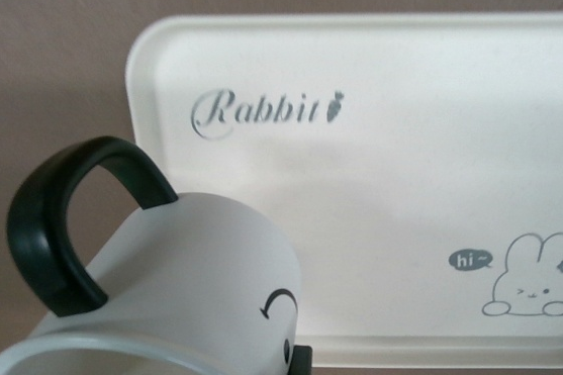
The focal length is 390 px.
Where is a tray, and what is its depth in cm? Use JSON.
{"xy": [437, 159], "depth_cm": 22.8}
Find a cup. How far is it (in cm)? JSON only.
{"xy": [180, 310], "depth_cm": 11.5}
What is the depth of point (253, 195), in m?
0.24
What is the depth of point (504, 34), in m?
0.20
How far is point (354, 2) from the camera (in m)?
0.20
